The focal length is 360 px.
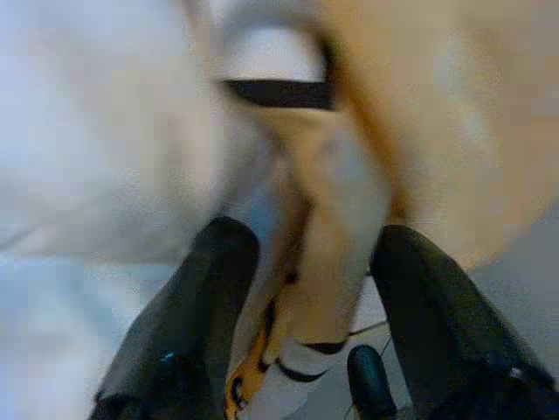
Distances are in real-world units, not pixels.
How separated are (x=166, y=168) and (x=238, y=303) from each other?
1.40 inches

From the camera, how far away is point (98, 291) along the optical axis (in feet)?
0.315

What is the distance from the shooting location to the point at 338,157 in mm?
79

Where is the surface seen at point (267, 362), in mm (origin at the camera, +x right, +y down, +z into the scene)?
(-6, 53, 125)

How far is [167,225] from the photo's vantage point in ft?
0.288

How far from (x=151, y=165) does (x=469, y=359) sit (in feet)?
0.240

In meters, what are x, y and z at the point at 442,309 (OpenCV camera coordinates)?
(0.030, 0.019, 0.068)

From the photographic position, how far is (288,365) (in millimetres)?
120

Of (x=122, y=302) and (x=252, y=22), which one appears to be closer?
(x=252, y=22)

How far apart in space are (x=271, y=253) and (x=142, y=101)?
0.050 meters

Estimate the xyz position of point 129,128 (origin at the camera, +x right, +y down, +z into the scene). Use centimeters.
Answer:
(-3.3, -1.8, 7.5)

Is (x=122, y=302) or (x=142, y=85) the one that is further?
(x=122, y=302)

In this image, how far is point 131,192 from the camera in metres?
0.080

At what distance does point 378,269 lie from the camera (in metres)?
0.092

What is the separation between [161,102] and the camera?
7.5 cm

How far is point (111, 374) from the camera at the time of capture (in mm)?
63

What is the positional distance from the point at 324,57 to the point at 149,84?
39 millimetres

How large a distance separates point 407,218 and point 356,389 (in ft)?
2.062

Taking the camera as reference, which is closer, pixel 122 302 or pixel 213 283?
pixel 213 283

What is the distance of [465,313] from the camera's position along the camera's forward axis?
0.216 ft

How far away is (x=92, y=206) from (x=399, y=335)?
0.251 ft
